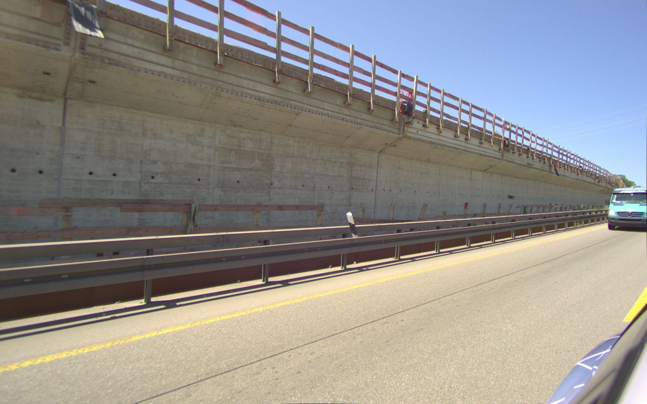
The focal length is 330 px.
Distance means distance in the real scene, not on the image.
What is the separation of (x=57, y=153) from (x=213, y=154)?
327 cm

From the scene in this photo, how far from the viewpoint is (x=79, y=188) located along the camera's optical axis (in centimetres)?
700

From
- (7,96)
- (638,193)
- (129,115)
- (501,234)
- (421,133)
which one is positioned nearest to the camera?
(7,96)

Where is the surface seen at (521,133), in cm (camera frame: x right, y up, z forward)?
(1250, 381, 2064)

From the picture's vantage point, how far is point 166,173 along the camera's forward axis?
812cm

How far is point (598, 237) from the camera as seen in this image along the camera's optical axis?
13782 millimetres

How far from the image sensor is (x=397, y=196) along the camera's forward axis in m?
14.2

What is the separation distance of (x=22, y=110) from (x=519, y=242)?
14.3m

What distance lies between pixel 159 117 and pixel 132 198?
261cm

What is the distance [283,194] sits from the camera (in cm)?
1043

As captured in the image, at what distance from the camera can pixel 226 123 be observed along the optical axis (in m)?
9.06

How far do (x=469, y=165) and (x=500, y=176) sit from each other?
14.8 ft

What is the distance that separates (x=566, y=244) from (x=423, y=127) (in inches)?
253

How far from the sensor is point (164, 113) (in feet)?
26.4

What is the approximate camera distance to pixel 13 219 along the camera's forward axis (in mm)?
6354

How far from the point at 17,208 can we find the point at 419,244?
9.65 m

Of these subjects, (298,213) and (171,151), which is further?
(298,213)

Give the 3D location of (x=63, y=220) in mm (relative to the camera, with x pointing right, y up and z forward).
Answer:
(-5246, -438, 6854)

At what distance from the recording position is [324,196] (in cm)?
1152

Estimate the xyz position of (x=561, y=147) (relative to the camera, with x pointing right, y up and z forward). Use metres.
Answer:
(19.48, 3.90, 26.91)

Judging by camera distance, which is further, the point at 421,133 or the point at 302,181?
the point at 421,133

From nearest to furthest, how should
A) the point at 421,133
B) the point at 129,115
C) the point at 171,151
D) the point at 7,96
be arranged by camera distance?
1. the point at 7,96
2. the point at 129,115
3. the point at 171,151
4. the point at 421,133

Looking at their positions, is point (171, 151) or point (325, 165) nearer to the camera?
point (171, 151)
